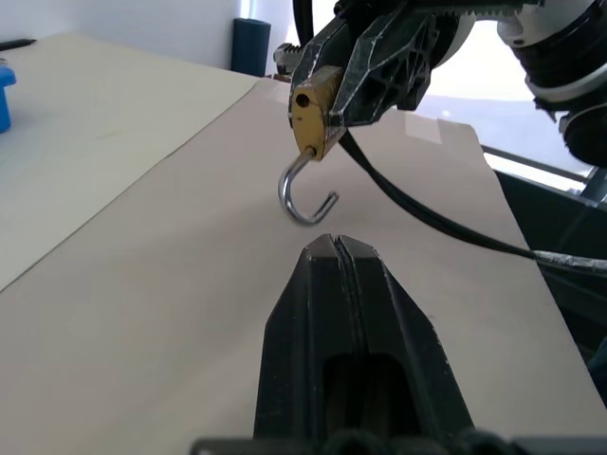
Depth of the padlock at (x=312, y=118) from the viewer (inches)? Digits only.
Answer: 4.3
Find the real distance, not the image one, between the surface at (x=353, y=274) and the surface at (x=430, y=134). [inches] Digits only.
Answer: 23.6
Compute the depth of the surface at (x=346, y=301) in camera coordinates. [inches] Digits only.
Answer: 2.6
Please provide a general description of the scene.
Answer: A dark gripper extends from the bottom of the view over a pale tabletop. Ahead of it, another robotic gripper holds a brass padlock with its curved metal shackle hanging open. A dark cable runs toward the right, and a blue object is partly visible at the left edge.
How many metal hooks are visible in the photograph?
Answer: There is one metal hook visible.
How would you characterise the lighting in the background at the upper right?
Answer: Very bright and overexposed.
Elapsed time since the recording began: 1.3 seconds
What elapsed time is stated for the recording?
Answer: The stated elapsed time is 1.3 seconds.
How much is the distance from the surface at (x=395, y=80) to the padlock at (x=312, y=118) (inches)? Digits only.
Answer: 1.4
